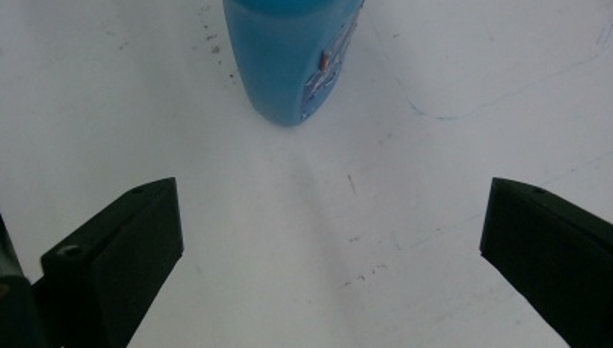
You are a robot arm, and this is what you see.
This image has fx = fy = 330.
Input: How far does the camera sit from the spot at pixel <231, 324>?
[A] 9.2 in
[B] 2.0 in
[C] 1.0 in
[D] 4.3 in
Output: [A]
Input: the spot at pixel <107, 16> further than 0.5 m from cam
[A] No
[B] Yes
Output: [A]
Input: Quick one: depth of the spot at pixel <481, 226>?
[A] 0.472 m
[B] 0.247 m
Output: [B]
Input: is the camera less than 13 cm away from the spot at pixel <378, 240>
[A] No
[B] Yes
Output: [A]
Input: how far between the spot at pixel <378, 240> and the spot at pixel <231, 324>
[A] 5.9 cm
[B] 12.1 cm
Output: [B]
